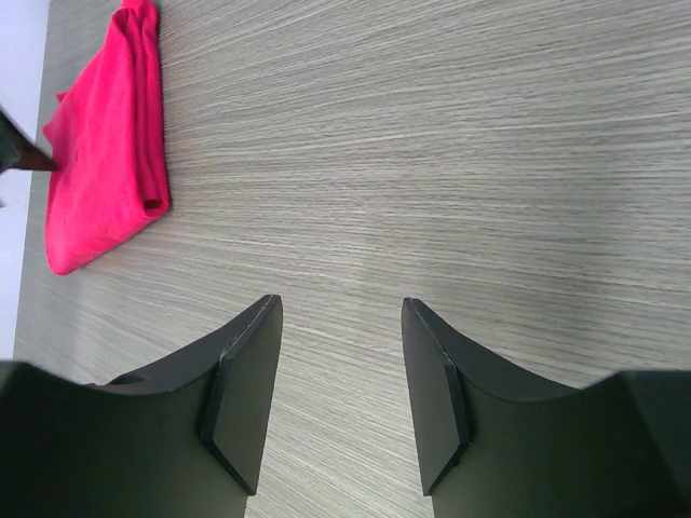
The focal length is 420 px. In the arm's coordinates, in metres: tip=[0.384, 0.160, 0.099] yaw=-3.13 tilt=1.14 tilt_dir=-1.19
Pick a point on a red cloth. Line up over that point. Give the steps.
Red cloth: pixel (104, 132)
Where the gripper would land: (442, 312)
Gap right in the picture ≈ -0.324 m
Gap up in the picture ≈ 0.170 m
Picture right, in the arm's axes = (cos(yaw), sin(yaw)) = (cos(-3.13), sin(-3.13)) = (-1.000, -0.012)
Picture up, in the arm's axes = (-sin(yaw), cos(yaw)) = (0.012, -1.000)
Move = gap right × picture right + gap up × picture up = -0.324 × (-1.000, -0.012) + 0.170 × (0.012, -1.000) = (0.326, -0.166) m
New position = tip + move = (0.384, 0.160) + (0.326, -0.166) = (0.710, -0.006) m
Distance to move = √(0.326² + (-0.166)²) = 0.366 m
Already lined up (within 0.02 m)? 0.366 ≥ 0.02, so no
